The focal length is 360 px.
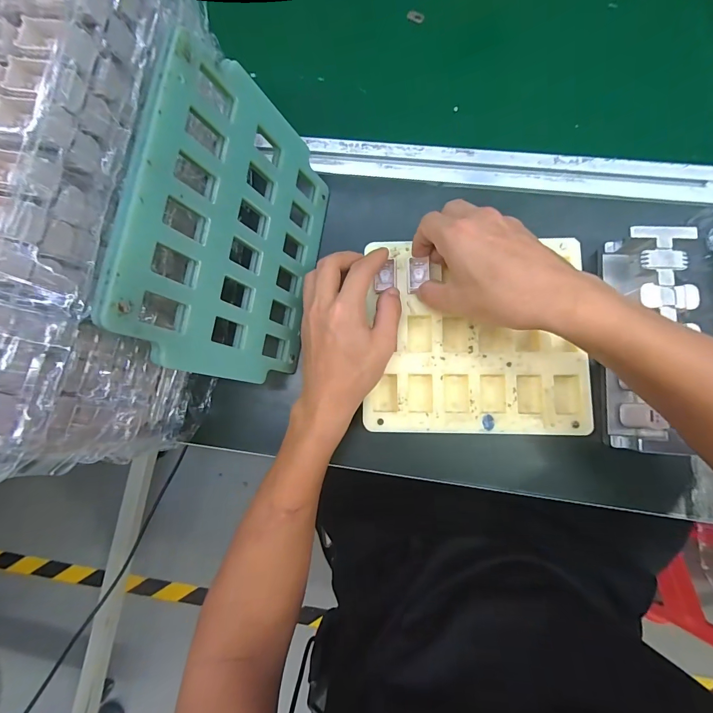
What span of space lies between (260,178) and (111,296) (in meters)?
0.159

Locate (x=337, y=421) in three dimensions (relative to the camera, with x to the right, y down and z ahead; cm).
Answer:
(-1.6, 5.3, 29.4)

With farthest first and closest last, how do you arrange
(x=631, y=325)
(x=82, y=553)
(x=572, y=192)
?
1. (x=82, y=553)
2. (x=572, y=192)
3. (x=631, y=325)

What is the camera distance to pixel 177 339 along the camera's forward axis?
0.804 ft

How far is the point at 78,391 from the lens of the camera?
0.230m

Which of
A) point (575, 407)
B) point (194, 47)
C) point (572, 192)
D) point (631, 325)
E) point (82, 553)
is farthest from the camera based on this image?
point (82, 553)

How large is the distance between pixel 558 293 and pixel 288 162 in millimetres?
250

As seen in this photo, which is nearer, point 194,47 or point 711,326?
point 194,47

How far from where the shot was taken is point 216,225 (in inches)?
10.30

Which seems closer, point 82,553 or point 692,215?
point 692,215

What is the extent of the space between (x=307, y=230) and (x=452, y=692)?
0.378 m

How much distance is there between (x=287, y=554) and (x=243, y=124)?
33.7 centimetres

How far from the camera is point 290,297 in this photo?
34.4 centimetres

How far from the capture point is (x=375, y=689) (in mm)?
260

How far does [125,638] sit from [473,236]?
1.359m

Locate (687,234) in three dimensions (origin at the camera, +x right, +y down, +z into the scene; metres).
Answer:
(0.282, -0.104, 0.306)

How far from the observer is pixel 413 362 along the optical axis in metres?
0.327

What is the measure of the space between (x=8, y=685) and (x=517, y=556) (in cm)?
100.4

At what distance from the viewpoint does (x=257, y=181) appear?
0.970 feet

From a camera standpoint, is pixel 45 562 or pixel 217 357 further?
pixel 45 562

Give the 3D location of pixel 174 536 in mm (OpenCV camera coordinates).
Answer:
(-557, 550, 1096)

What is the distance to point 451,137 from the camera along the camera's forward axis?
613 mm

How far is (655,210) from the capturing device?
35.6 cm
